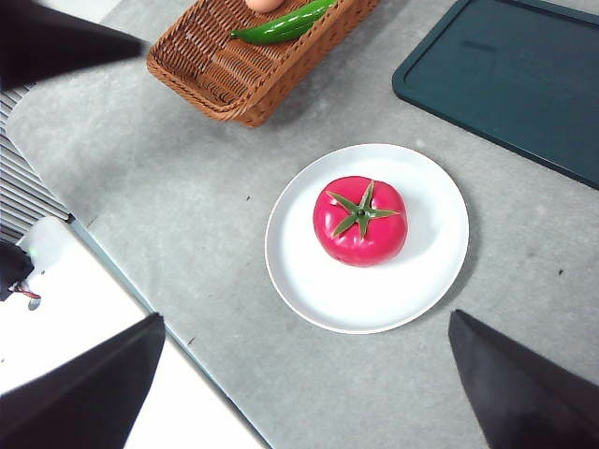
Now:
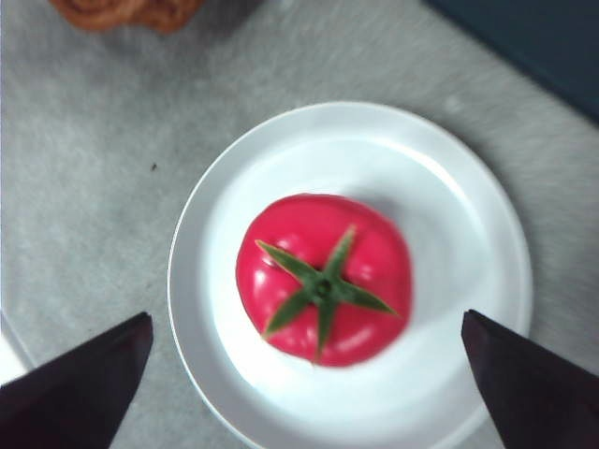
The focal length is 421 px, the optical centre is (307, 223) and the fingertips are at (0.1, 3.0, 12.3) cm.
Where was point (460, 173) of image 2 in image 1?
[427, 171]
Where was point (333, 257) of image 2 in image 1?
[364, 197]
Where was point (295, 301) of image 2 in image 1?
[347, 221]
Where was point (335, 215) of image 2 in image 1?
[364, 180]
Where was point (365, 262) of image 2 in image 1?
[381, 199]
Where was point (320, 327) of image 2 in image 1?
[361, 232]
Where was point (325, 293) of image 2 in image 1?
[362, 215]
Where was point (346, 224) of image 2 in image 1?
[370, 182]
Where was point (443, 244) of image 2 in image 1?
[424, 211]
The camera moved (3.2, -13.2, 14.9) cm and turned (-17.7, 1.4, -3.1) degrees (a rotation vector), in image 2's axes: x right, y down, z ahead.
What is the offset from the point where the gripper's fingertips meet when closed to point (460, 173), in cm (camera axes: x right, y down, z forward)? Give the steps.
In image 1: (427, 171)
Lens distortion: small
Without the rotation = (427, 171) rotated by (17.7, -1.4, 3.1) degrees = (433, 37)
Disparity in y = 37 − 173 = -136 px
Pixels from centre = 37 − 223 = -186 px
Depth = (focal length × move down − pixels from centre × move ahead) ÷ disparity = (421 × (-13.2) − (-186) × 14.9) ÷ (-136) = (-5557.2 − (-2771.4)) ÷ (-136) = -2785.8 ÷ (-136) = 20.5 cm
Right of the camera = (x − centre x) × depth ÷ focal length = (460 − 307) × 20.5 ÷ 421 = 7.5 cm
Down from the camera = (y − centre y) × depth ÷ focal length = (173 − 223) × 20.5 ÷ 421 = -2.4 cm
Offset = (right, down, depth) − fingertips = (7.5, -2.4, 20.5) − (0.1, 3.0, 12.3) = (7.4, -5.4, 8.2) cm
If I closed now, would that point be between the fingertips? no
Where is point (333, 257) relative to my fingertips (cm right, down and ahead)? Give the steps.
In image 1: (364, 197)
Lens distortion: small
Without the rotation = (364, 197) rotated by (17.7, -1.4, 3.1) degrees = (362, 63)
Disparity in y = 63 − 257 = -194 px
Pixels from centre = 63 − 223 = -160 px
Depth = (focal length × move down − pixels from centre × move ahead) ÷ disparity = (421 × (-13.2) − (-160) × 14.9) ÷ (-194) = (-5557.2 − (-2384)) ÷ (-194) = -3173.2 ÷ (-194) = 16.4 cm
Right of the camera = (x − centre x) × depth ÷ focal length = (333 − 307) × 16.4 ÷ 421 = 1.0 cm
Down from the camera = (y − centre y) × depth ÷ focal length = (257 − 223) × 16.4 ÷ 421 = 1.3 cm
Offset = (right, down, depth) − fingertips = (1.0, 1.3, 16.4) − (0.1, 3.0, 12.3) = (0.9, -1.7, 4.1) cm
If I closed now, would that point be between the fingertips? no
